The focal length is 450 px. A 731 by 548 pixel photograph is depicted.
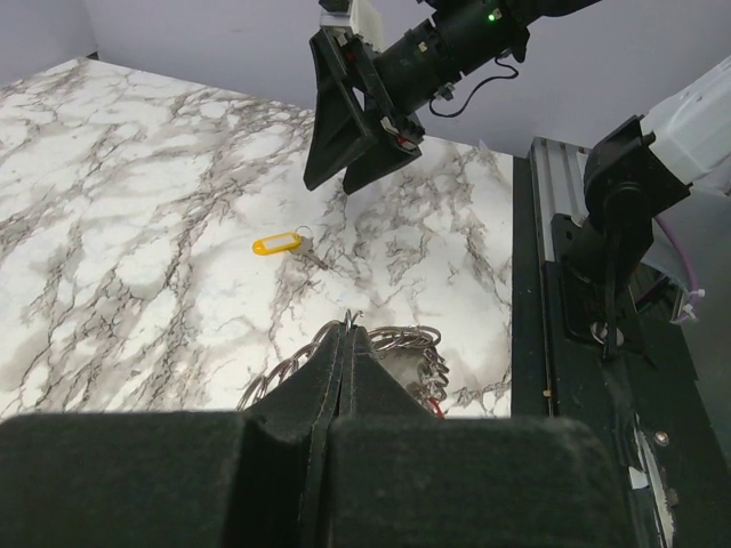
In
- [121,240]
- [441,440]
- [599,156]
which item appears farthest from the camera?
[121,240]

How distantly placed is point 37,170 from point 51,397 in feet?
1.00

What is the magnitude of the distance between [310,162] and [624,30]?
1.562 ft

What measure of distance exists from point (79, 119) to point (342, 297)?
17.63 inches

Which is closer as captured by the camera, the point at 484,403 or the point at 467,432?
the point at 467,432

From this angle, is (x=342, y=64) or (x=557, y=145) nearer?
(x=342, y=64)

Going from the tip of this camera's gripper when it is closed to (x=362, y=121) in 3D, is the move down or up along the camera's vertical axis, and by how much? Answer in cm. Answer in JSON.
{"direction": "up", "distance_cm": 14.3}

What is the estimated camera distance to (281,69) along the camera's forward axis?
2.280 ft

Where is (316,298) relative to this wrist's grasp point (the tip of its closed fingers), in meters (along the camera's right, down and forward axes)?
(-0.039, -0.002, 0.249)

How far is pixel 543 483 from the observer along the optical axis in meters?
0.03

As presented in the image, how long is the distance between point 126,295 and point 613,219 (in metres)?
0.42

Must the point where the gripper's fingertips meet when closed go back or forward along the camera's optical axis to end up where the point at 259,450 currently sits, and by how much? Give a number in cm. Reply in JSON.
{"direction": "back", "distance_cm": 10.8}

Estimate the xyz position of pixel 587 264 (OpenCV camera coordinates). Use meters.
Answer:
(0.214, -0.015, 0.436)

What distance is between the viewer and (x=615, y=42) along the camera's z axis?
1.915 ft

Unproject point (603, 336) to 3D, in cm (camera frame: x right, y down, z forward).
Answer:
(21.1, 5.1, 39.9)

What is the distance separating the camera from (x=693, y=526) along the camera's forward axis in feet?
0.95

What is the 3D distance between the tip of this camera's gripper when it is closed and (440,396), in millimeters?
206

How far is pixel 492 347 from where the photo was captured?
1.257ft

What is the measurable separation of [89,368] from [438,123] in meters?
0.58

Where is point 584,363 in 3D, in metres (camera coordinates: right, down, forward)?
(0.186, 0.073, 0.384)

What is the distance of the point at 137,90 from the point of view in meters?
0.65

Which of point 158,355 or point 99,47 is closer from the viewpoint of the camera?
point 158,355

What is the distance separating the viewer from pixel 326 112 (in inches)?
14.76

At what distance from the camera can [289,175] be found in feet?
1.77

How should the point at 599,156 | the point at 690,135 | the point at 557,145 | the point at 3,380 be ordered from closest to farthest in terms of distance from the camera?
the point at 3,380 → the point at 690,135 → the point at 599,156 → the point at 557,145

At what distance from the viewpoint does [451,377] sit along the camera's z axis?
1.167 feet

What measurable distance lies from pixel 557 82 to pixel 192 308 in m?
0.58
